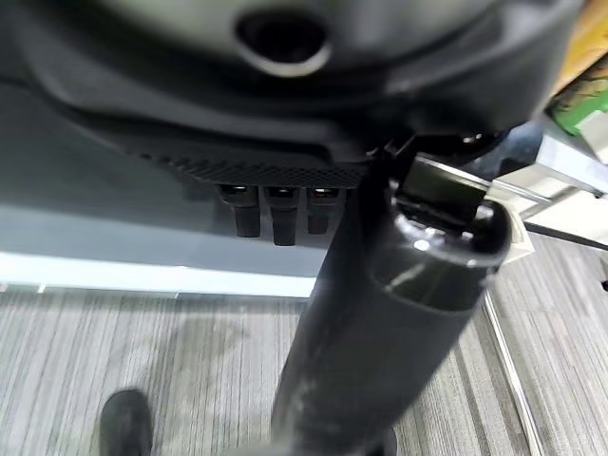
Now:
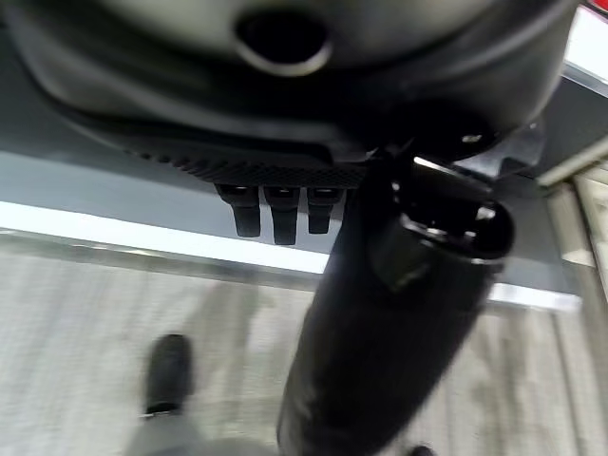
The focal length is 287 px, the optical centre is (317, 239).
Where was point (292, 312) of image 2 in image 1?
[184, 333]
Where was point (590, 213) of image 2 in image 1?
hidden
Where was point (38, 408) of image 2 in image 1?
out of view
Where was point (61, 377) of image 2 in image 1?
out of view
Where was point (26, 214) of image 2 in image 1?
out of view
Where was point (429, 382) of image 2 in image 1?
on the gripper
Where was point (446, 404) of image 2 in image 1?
hidden
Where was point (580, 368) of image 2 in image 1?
[474, 353]
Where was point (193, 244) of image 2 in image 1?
[55, 271]
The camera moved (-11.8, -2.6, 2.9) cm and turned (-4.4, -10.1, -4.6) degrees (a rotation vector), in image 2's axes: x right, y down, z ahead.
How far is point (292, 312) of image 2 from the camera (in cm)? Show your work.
In image 1: (184, 333)
Lens distortion: small
Without the rotation = (184, 333) rotated by (4.4, 10.1, 4.6) degrees = (238, 296)
Parallax in x = 238 - 292 = -54 px
Pixels from centre = 238 - 317 = -79 px
Depth = (focal length * move right - pixels from centre * move ahead) / parallax = (287 * (-11.8) - (-79) * 2.9) / (-54) = (-3386.6 - (-229.1)) / (-54) = -3157.5 / (-54) = 58.5 cm
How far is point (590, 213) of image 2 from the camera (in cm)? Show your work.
In image 1: hidden, so can't triangulate
Estimated depth: about 71.5 cm
